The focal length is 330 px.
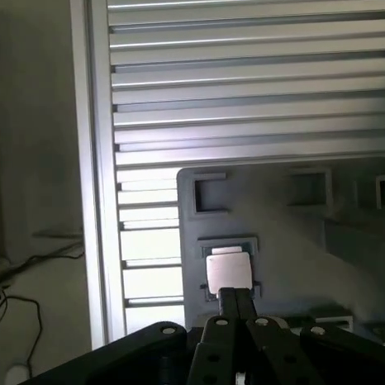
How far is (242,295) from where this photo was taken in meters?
0.135

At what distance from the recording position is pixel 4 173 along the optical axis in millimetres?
1194

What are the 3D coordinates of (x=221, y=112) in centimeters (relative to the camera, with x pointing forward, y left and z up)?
(32.9, -2.9, 8.0)

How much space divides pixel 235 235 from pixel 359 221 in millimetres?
125

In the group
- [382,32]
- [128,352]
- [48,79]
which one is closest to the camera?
[128,352]

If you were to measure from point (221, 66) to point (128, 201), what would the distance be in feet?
0.544

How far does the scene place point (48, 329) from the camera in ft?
3.920

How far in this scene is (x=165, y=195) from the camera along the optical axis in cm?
33.2

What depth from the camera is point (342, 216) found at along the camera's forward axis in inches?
12.39

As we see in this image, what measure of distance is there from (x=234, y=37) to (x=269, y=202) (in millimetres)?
170

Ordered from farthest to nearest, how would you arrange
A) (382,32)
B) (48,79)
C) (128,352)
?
1. (48,79)
2. (382,32)
3. (128,352)

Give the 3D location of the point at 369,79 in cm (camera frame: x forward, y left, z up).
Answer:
(31.8, -17.9, 11.4)

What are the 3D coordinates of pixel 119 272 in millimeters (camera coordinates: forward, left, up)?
(335, 74, -82)

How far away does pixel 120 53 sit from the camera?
33.5cm

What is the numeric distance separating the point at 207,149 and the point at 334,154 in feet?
0.420

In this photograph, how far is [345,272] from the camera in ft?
1.034

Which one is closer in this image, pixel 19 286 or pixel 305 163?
pixel 305 163

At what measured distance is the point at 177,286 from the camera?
331 millimetres

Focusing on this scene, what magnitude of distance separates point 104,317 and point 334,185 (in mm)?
270

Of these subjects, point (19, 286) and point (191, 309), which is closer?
point (191, 309)

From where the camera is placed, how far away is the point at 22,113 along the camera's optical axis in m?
1.191

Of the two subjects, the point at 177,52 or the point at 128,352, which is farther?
the point at 177,52

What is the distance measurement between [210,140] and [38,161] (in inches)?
40.51
